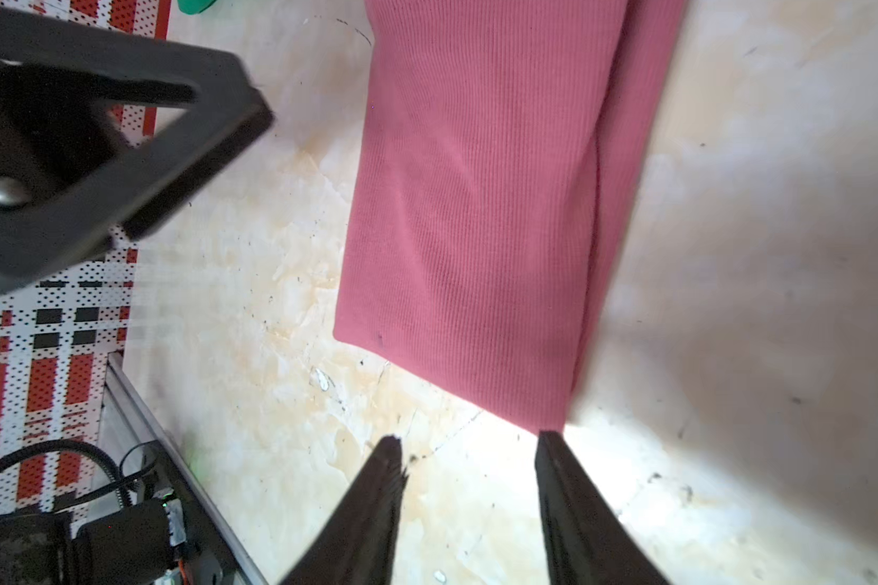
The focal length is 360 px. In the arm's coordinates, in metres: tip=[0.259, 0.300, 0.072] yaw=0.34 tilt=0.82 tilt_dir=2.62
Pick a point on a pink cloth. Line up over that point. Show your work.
Pink cloth: at (524, 44)
Spot straight below the gripper: (538, 418)
Gap right in the picture ≈ 0.006 m (measured in the arm's xy plane; from this camera angle, the point appears left of the landing spot)
Gap up in the picture ≈ 0.128 m
Picture right, in the arm's axes = (cos(yaw), sin(yaw)) = (cos(0.34), sin(0.34)) = (0.943, 0.333)
Picture up, in the arm's axes = (-sin(yaw), cos(yaw)) = (-0.333, 0.943)
Move = gap right × picture right + gap up × picture up = 0.006 × (0.943, 0.333) + 0.128 × (-0.333, 0.943) = (-0.037, 0.123) m
Goal = tip + move = (0.259, 0.300) + (-0.037, 0.123) = (0.222, 0.423) m
Length of the move = √((-0.037)² + 0.123²) = 0.128 m
Already lined up (within 0.02 m)? 0.128 ≥ 0.02, so no
